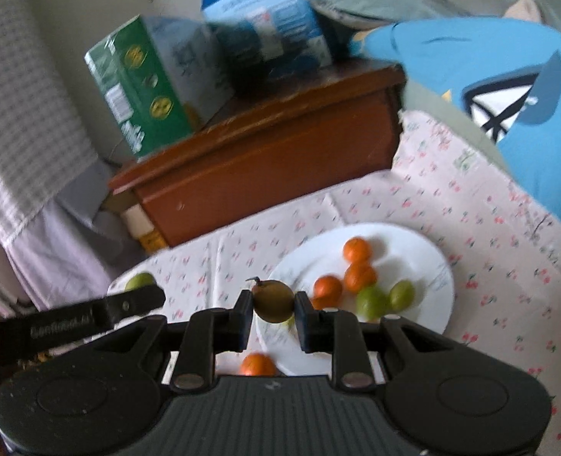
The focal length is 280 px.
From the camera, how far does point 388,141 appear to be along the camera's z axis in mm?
413

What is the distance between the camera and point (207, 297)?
1.189ft

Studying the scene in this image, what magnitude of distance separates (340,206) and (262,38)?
15.49 inches

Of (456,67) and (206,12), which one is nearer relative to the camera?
(456,67)

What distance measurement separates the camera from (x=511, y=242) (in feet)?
0.699

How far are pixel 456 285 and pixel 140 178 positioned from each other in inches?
17.46

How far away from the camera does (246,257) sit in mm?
398

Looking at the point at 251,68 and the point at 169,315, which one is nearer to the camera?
the point at 169,315

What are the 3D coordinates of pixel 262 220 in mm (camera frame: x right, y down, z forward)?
(-28, -11, 449)

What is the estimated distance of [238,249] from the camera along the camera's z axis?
418mm

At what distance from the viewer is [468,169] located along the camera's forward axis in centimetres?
25.9

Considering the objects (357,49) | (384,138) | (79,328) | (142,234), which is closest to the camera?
(79,328)

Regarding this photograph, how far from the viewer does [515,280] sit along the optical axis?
0.685 ft

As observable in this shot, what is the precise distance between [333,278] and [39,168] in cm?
63.3

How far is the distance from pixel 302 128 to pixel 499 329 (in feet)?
1.143

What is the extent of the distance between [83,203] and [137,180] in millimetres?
266

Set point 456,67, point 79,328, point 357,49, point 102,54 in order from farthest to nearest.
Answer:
point 357,49, point 102,54, point 456,67, point 79,328

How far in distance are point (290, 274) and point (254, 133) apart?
0.201 meters

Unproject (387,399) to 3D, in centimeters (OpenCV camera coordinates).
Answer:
(2.2, 3.5, 4.9)

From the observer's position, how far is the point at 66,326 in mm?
89

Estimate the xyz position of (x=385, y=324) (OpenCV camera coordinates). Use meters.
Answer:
(0.034, 0.030, 0.083)

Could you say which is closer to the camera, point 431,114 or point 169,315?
point 431,114

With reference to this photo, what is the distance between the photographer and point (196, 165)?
1.339 ft
